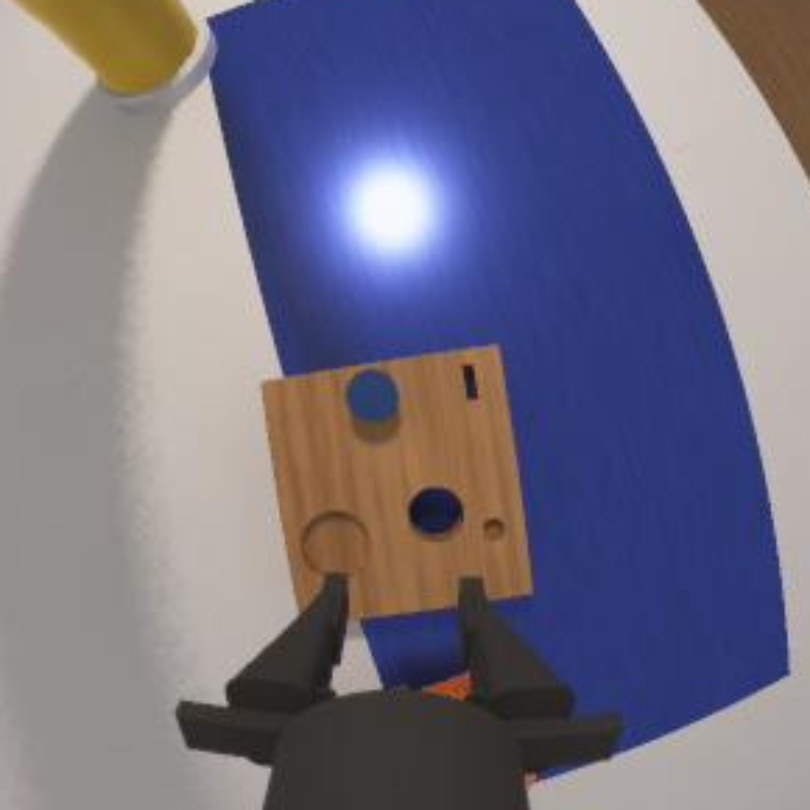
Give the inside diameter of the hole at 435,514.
about 2.9 cm
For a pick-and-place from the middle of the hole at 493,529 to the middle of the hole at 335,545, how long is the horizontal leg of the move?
about 8.3 cm
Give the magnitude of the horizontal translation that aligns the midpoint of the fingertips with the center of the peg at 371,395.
about 7.7 cm
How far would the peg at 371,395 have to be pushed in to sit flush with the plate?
about 1.7 cm
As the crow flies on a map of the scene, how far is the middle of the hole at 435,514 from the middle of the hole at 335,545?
about 5.5 cm
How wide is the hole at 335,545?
about 3.7 cm
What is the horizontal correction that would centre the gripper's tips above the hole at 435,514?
about 2.0 cm
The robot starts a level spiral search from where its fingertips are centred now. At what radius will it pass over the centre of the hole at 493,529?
about 4.5 cm
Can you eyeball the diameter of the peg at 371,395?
about 2.5 cm
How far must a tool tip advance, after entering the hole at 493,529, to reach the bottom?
about 0.7 cm
